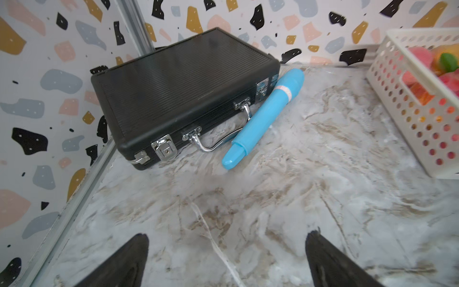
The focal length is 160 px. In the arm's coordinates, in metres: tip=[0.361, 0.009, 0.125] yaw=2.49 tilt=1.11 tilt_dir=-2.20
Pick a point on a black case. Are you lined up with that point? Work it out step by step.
Black case: pixel (176, 90)
Where the gripper would land if lowered straight down: (230, 259)
Offset right in the image ≈ -0.084 m
Offset up in the image ≈ 0.209 m
Image right, in the arm's axes = (cos(yaw), sin(yaw)) = (cos(2.49), sin(2.49)) = (-0.795, 0.606)
Image up, in the arm's axes = (-sin(yaw), cos(yaw)) = (-0.606, -0.795)
Move = offset right × image right + offset up × image up = -0.084 × (-0.795, 0.606) + 0.209 × (-0.606, -0.795) = (-0.060, -0.217) m
New position = tip + move = (0.361, 0.009) + (-0.060, -0.217) = (0.301, -0.208) m
Distance to move = √((-0.060)² + (-0.217)²) = 0.225 m
Lined up (within 0.02 m)? 0.225 ≥ 0.02, so no
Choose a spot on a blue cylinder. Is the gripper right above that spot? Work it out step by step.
Blue cylinder: pixel (289, 85)
Where the gripper would land if lowered straight down: (230, 259)
Offset right in the image ≈ 0.108 m
Offset up in the image ≈ 0.241 m
Image right, in the arm's axes = (cos(yaw), sin(yaw)) = (cos(2.49), sin(2.49)) = (-0.795, 0.606)
Image up, in the arm's axes = (-sin(yaw), cos(yaw)) = (-0.606, -0.795)
Move = offset right × image right + offset up × image up = 0.108 × (-0.795, 0.606) + 0.241 × (-0.606, -0.795) = (-0.232, -0.126) m
New position = tip + move = (0.361, 0.009) + (-0.232, -0.126) = (0.129, -0.117) m
Distance to move = √((-0.232)² + (-0.126)²) = 0.264 m
Lined up (within 0.02 m)? 0.264 ≥ 0.02, so no
